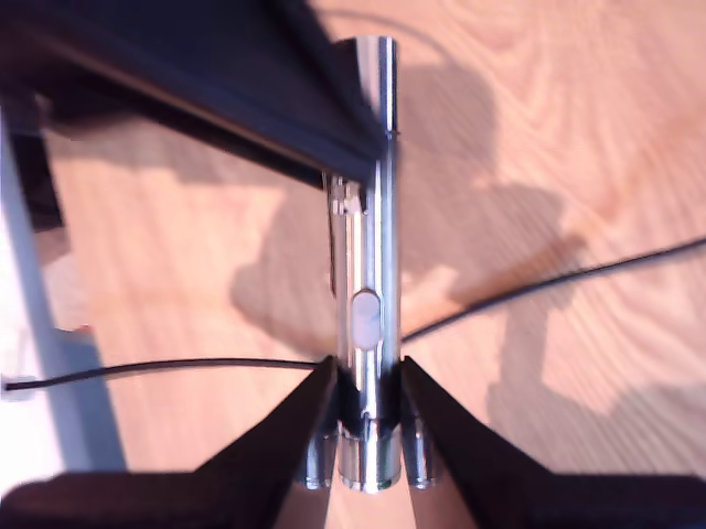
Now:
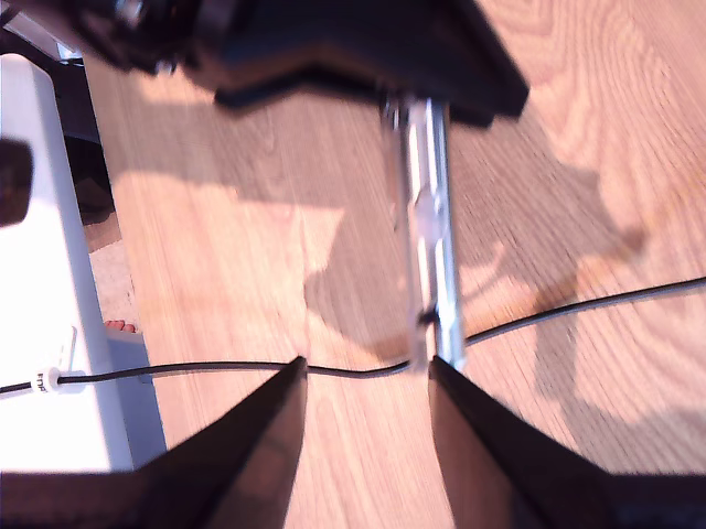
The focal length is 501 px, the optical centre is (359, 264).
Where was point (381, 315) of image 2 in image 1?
hidden
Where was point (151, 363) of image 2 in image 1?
[105, 364]
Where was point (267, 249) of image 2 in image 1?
[223, 238]
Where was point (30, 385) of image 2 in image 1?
out of view
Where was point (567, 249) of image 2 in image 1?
[537, 222]
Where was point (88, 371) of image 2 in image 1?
[39, 377]
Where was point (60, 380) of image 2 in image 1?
[8, 387]
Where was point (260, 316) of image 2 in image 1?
[218, 310]
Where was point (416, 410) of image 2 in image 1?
hidden
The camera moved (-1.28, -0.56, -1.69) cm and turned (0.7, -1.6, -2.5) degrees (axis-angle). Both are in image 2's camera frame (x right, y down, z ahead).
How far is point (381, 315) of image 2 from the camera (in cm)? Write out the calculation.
Same point in image 1: hidden, so can't triangulate
Estimated depth ~ 28.1 cm
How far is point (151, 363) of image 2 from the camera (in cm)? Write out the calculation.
Same point in image 1: (105, 364)
Lens distortion: small
With the camera's turn undone = (105, 364) rotated by (-0.7, 1.6, 2.5) degrees = (118, 358)
Disparity in x = 118 - 151 = -33 px
Pixels from centre = 118 - 359 = -241 px
Depth = (focal length * move right - pixels from centre * move ahead) / disparity = (501 * (-1.28) - (-241) * (-1.69)) / (-33) = (-641.28 - 407.29) / (-33) = -1048.57 / (-33) = 31.8 cm
